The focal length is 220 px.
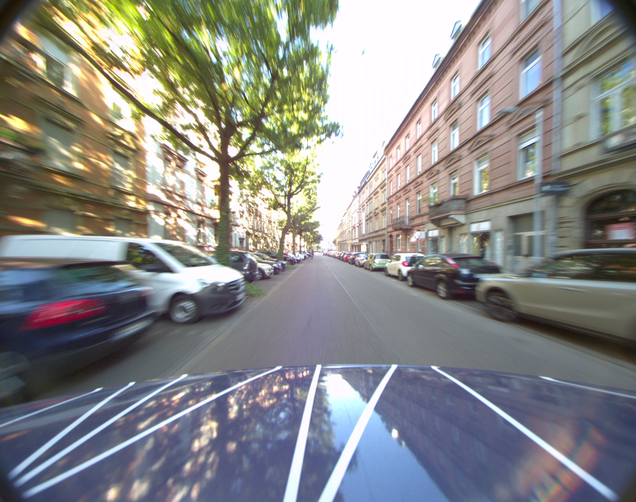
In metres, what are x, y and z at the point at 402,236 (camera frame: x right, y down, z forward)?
(9.42, -1.98, 25.43)

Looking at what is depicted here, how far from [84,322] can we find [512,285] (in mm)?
7041

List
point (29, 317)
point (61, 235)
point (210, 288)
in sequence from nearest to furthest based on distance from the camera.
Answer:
1. point (29, 317)
2. point (210, 288)
3. point (61, 235)

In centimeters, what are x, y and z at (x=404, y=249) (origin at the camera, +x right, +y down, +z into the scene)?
(943, -44, 2465)

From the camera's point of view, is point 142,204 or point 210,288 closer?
point 210,288

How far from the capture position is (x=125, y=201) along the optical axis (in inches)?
477

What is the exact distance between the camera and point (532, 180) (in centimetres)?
976

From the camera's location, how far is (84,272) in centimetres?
303

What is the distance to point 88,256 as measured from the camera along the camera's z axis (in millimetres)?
4728

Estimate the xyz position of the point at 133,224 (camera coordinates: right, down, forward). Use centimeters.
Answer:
(-1039, -164, 1251)

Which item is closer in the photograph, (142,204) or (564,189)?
(564,189)

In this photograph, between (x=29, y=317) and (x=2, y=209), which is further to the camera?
(x=2, y=209)

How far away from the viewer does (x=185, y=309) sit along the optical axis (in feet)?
15.1

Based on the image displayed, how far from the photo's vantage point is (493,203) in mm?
12173

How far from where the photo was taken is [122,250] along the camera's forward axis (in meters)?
4.74

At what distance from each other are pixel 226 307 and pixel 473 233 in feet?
47.8

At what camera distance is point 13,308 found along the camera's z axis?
2.21 m

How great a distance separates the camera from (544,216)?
9313mm

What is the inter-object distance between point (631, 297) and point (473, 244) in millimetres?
12196

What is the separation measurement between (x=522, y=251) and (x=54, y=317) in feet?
49.5

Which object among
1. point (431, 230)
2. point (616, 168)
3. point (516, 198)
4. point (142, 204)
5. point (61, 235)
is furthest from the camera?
point (431, 230)

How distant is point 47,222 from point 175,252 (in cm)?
796

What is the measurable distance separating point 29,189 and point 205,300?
362 inches
